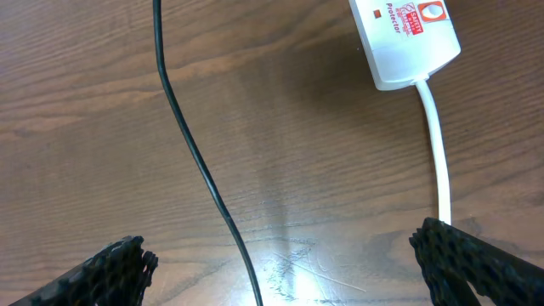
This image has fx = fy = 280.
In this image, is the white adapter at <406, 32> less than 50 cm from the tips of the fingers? yes
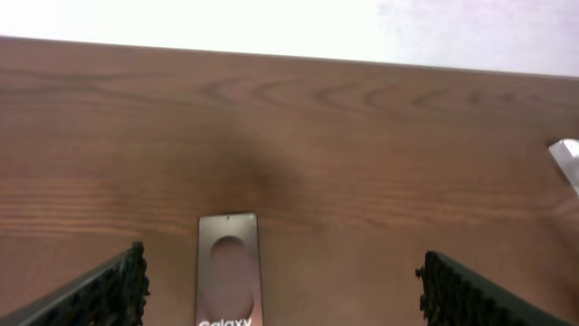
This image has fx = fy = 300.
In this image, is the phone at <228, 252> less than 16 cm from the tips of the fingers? no
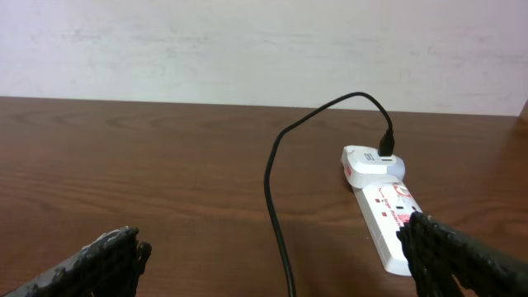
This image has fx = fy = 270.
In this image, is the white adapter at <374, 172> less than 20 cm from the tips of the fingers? no
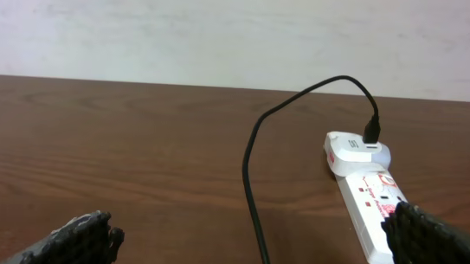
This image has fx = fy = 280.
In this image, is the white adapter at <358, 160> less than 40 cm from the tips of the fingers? yes
